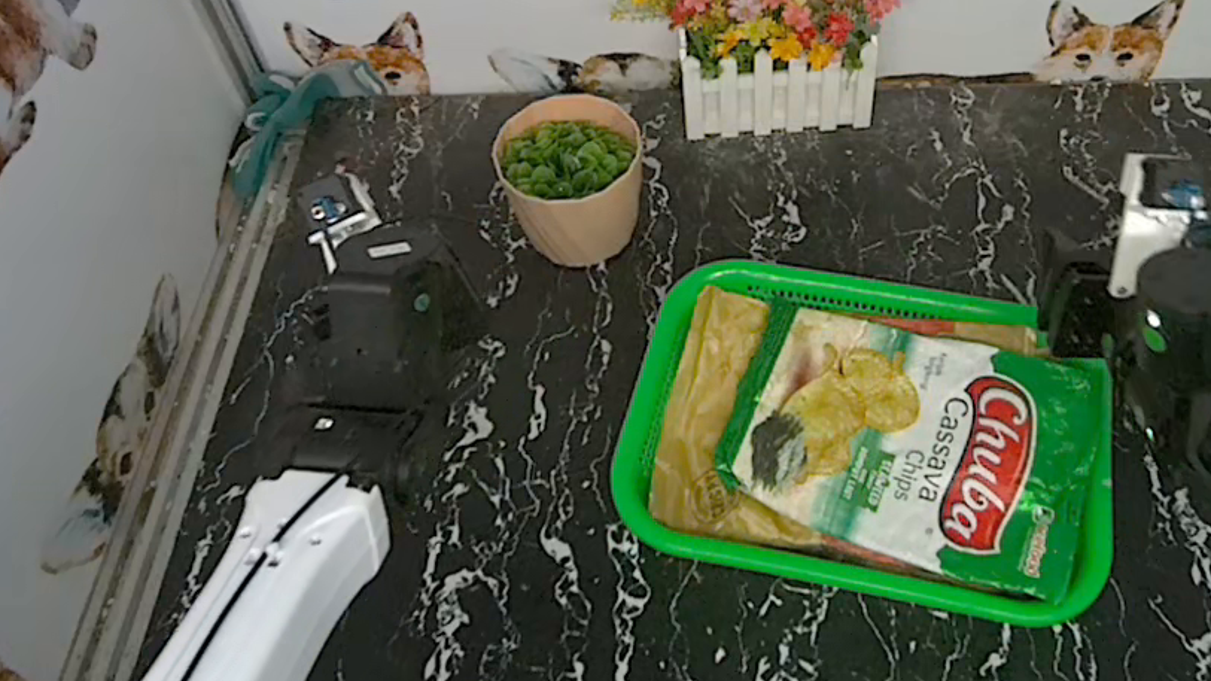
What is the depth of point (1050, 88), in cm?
125.8
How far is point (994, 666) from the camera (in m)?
0.850
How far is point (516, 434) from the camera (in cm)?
98.1
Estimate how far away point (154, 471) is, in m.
1.013
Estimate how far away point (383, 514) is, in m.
0.578
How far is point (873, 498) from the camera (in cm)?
84.7
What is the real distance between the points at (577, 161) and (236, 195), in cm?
43.4
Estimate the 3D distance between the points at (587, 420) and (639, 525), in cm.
18.3
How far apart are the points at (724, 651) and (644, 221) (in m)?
0.427
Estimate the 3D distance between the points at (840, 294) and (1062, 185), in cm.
33.0
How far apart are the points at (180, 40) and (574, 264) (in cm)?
47.5
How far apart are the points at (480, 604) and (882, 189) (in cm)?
55.5
